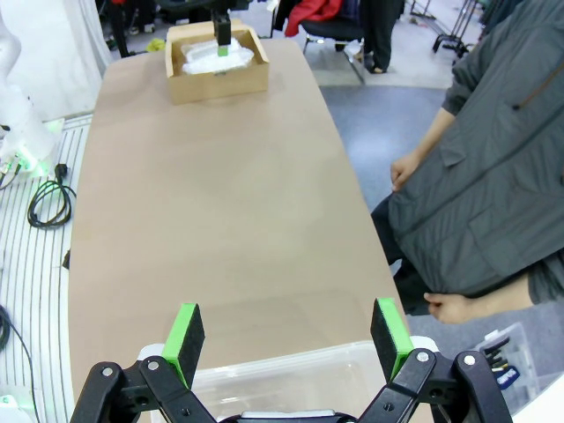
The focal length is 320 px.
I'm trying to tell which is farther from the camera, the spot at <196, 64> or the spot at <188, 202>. the spot at <196, 64>
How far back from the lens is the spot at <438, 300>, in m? 0.643 m
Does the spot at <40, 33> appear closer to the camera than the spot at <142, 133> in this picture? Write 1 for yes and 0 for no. 0
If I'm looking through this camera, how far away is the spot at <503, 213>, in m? 0.463 m
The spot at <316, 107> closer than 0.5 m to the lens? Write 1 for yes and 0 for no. 0
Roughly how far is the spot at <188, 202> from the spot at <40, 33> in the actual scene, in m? 1.655 m
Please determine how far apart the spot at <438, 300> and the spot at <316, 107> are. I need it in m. 0.541 m
